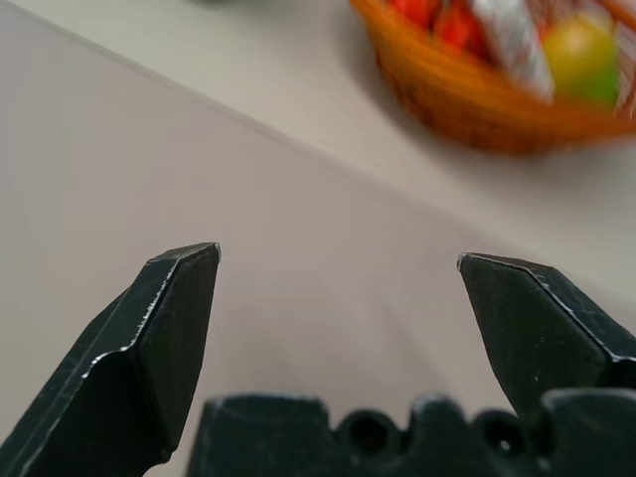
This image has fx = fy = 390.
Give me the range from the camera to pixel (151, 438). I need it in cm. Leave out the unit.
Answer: 6
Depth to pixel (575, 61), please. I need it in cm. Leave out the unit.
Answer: 26
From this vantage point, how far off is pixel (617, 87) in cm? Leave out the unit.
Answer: 28
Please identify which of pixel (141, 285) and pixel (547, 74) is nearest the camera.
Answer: pixel (141, 285)
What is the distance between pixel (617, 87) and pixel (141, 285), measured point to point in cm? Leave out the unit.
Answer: 35
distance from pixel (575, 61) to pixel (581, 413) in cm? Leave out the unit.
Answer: 28
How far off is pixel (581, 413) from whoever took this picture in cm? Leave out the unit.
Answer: 5
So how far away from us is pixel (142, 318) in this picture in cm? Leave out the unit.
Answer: 6
